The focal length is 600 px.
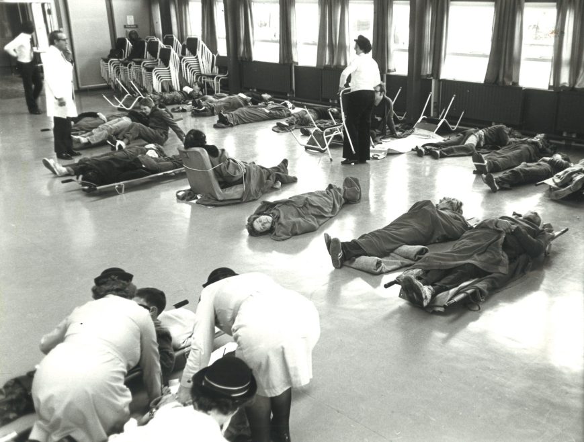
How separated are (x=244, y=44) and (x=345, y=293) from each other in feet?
32.5

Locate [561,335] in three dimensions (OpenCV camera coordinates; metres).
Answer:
(1.74, 0.74, 3.88)

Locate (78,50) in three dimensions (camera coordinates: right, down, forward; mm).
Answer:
(-5140, -4114, 14500)

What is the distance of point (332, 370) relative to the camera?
11.7 feet

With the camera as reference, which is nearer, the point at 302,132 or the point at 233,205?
the point at 233,205

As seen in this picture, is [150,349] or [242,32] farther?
[242,32]

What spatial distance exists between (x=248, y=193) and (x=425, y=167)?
8.53 ft

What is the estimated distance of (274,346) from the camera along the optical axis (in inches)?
105

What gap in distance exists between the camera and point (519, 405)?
3.20 meters

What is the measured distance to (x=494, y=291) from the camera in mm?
4461

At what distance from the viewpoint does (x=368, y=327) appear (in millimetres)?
4043

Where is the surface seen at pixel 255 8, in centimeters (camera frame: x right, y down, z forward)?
(-80, -466, 1321)

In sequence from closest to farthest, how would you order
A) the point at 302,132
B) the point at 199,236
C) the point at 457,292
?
the point at 457,292 → the point at 199,236 → the point at 302,132

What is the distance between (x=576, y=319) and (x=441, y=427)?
5.28 feet

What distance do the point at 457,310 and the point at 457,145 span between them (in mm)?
4875

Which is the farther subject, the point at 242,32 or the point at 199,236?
the point at 242,32

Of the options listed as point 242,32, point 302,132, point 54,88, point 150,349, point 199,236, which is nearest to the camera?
point 150,349

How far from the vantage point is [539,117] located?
9109 mm

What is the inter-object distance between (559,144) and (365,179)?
3.47m

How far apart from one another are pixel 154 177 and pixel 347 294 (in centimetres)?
366

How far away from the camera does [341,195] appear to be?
632 cm

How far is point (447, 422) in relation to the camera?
3.08m

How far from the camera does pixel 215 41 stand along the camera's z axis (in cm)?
1426
